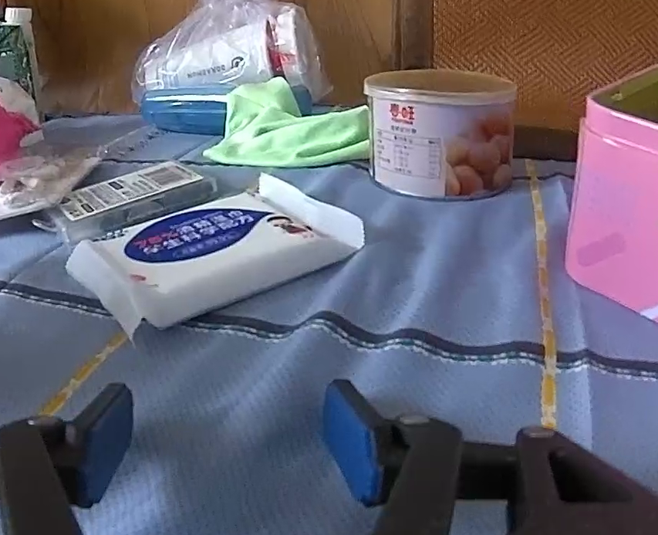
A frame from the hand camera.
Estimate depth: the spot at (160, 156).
The camera is 37.1 cm from the spot at (160, 156).

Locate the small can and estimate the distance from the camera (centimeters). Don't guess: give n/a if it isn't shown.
(441, 135), 26.8 cm

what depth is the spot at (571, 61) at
Roughly 44.6 cm.

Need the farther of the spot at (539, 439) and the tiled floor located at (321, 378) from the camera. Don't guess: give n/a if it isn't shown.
n/a

